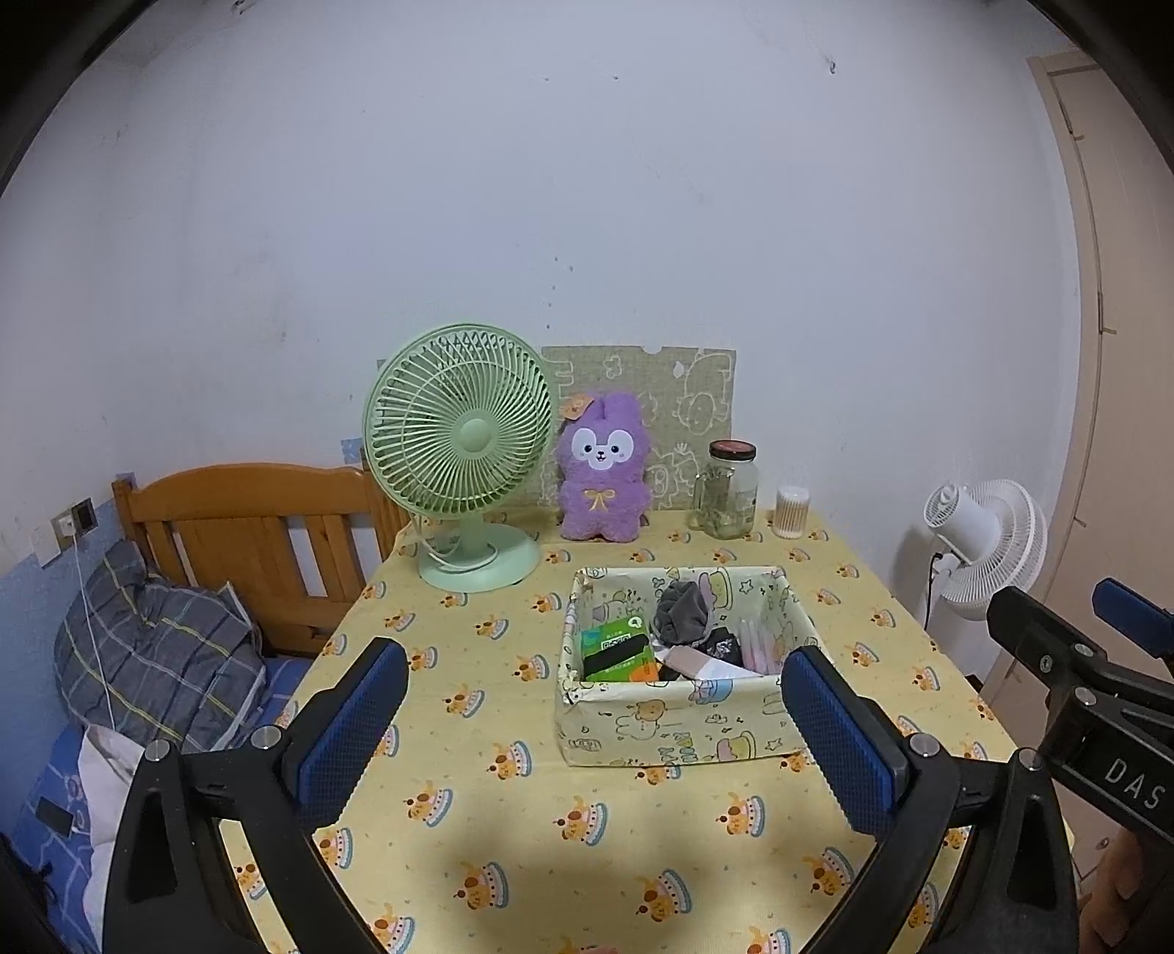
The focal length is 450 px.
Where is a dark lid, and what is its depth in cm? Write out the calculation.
Pixel: (733, 451)
Opposite edges: (709, 450), (756, 450)
Size in the image = 756 - 709 = 47 px
Actual size ≈ 7.0 cm
Depth = focal length · actual size / size in the image = 450 · 7.0 / 47 = 67.0 cm
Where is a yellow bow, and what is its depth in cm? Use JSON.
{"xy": [599, 498], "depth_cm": 65.5}
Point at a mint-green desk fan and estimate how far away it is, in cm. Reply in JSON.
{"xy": [458, 451], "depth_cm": 44.1}
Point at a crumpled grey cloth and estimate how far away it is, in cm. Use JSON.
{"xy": [682, 613], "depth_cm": 36.9}
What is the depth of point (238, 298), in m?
0.593
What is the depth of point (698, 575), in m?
0.410
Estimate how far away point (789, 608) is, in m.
0.356
